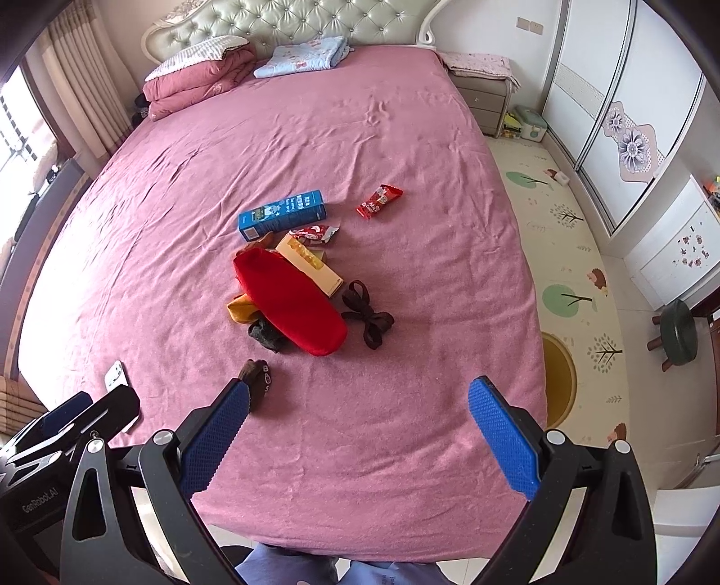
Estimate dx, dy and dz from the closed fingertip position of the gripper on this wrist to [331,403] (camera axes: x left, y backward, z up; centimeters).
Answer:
(4.0, -25.5, -11.2)

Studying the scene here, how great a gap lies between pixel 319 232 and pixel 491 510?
21.52 inches

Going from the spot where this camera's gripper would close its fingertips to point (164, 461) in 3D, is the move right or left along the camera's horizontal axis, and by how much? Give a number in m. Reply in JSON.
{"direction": "left", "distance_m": 0.058}

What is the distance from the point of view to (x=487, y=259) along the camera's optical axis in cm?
47.7

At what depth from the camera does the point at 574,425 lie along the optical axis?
29.32 inches

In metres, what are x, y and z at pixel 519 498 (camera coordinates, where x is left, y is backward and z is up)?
(-0.241, -0.283, -0.294)

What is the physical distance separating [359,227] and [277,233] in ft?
0.550

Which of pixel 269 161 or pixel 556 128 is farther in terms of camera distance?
pixel 556 128

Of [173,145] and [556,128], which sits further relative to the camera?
[556,128]

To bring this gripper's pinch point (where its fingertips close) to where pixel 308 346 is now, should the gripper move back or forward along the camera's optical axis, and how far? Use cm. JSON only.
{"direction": "forward", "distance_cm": 23.3}

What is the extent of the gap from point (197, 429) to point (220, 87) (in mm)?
1702

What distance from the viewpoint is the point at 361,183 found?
1.882ft

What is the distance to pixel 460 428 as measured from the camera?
35.4 centimetres

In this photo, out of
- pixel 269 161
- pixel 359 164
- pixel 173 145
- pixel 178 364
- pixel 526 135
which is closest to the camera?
pixel 178 364

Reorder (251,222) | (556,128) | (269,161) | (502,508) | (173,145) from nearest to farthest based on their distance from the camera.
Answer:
(502,508)
(251,222)
(269,161)
(173,145)
(556,128)

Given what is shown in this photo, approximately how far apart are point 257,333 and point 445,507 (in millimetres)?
367

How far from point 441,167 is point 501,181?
0.171 metres

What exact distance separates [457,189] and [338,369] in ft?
1.500

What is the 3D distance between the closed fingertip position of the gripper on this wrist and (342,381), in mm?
281

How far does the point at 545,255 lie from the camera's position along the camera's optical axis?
1.059 m

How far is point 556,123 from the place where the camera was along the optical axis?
122.9 centimetres

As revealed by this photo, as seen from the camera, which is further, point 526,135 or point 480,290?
point 526,135

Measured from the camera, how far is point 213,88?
3.359ft

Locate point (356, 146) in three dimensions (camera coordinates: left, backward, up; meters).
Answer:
(0.004, -0.639, 0.406)

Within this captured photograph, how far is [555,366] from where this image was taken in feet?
2.185

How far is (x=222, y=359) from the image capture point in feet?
1.408

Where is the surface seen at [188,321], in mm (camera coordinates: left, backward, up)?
(330, -466, -36)
